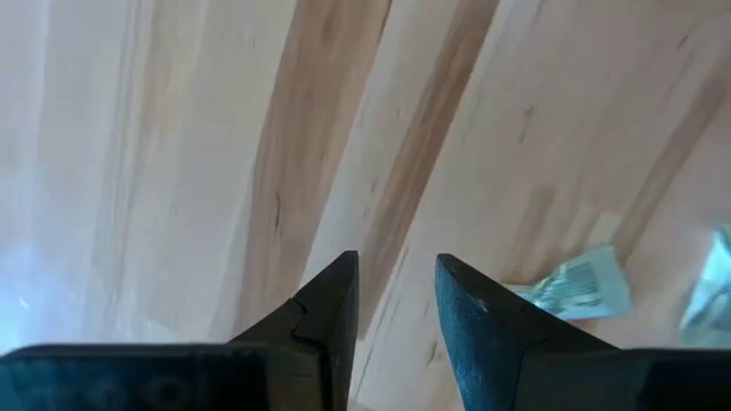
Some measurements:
Operator: Of the two, the packet at column 577, row 283 and pixel column 83, row 119, which one is farther back?
Robot: pixel column 83, row 119
Operator: Is pixel column 18, row 343 or pixel column 549, row 262 the nearer one?
Robot: pixel column 549, row 262
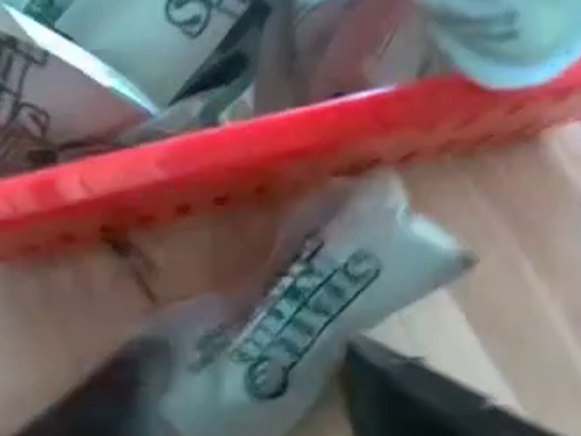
Operator: Of the two, pixel column 558, row 163 and pixel column 224, row 59, which one is farther back?
Robot: pixel column 558, row 163
Operator: Is pixel column 496, row 227 or pixel column 174, row 419 the nearer one?
Robot: pixel column 174, row 419
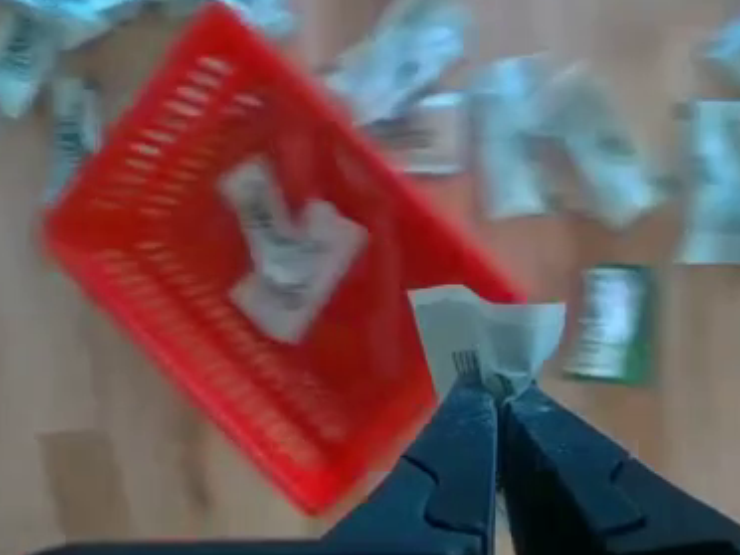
Operator: Is the basket at column 283, row 259 or pixel column 120, row 520 the nearer one?
Robot: the basket at column 283, row 259
